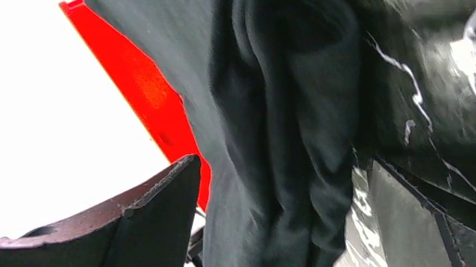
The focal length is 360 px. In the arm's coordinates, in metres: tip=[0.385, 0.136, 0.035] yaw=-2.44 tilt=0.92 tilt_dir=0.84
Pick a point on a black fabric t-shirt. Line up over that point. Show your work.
Black fabric t-shirt: at (254, 44)
Going straight down, the gripper lands at: (339, 121)
Error right in the image ≈ -0.013 m
Error up in the image ≈ 0.057 m
Image right, in the arm's axes = (cos(yaw), sin(yaw)) = (cos(-2.44), sin(-2.44)) = (-0.764, -0.645)
Image up, in the arm's axes = (-sin(yaw), cos(yaw)) = (0.645, -0.764)
Move = error right · image right + error up · image up = -0.013 · (-0.764, -0.645) + 0.057 · (0.645, -0.764) = (0.047, -0.035) m
Target = tip + move = (0.385, 0.136) + (0.047, -0.035) = (0.432, 0.101) m
Distance to move = √(0.047² + (-0.035)²) = 0.059 m
Lined up before the move (within 0.02 m)? 0.059 ≥ 0.02, so no
